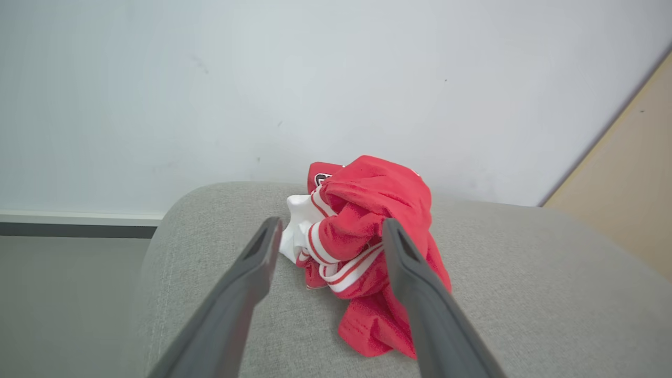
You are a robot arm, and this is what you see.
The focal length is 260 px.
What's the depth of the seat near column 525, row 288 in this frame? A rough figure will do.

Maybe 28 cm.

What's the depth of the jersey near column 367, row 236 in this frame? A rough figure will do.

Maybe 16 cm.

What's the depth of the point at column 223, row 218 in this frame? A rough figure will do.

Maybe 29 cm.

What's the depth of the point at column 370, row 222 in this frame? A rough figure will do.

Maybe 15 cm.

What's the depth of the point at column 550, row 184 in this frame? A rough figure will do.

Maybe 101 cm.

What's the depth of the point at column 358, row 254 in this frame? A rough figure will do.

Maybe 17 cm.

